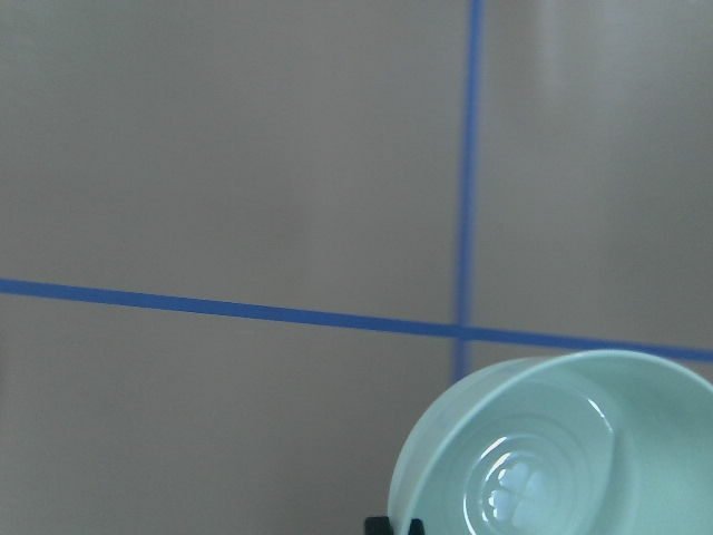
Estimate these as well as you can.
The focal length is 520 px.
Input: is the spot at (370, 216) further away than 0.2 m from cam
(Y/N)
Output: Y
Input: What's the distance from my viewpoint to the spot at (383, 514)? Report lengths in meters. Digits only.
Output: 0.372
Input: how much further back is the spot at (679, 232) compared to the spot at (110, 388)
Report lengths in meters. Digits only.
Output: 0.056
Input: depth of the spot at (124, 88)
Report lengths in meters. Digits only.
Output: 0.377
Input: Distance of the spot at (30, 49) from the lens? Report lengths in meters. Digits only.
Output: 0.371
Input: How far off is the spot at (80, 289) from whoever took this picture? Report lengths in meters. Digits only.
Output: 0.363
